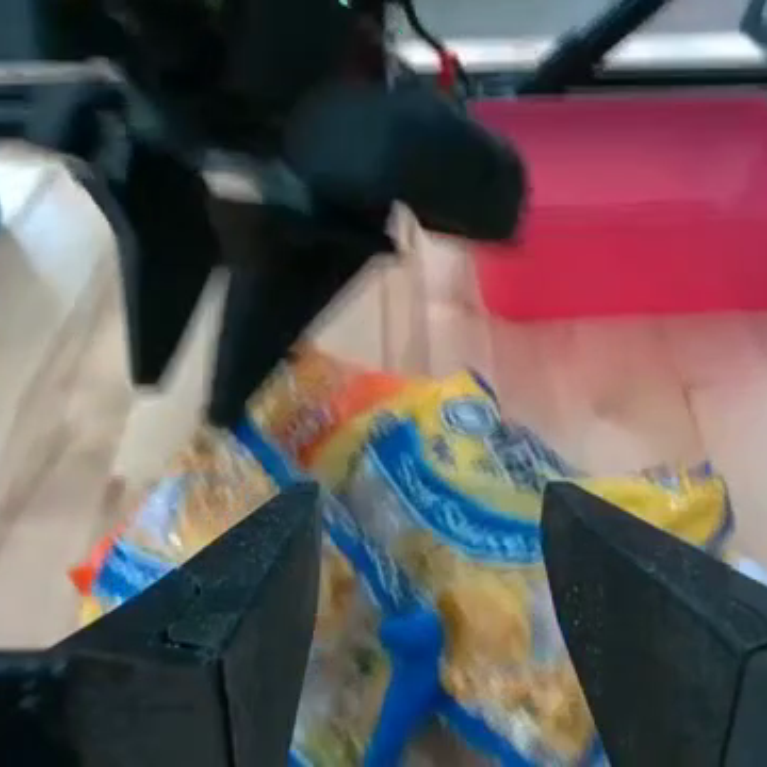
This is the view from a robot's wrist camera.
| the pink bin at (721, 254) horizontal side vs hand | right |
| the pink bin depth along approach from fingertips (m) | 0.243 |
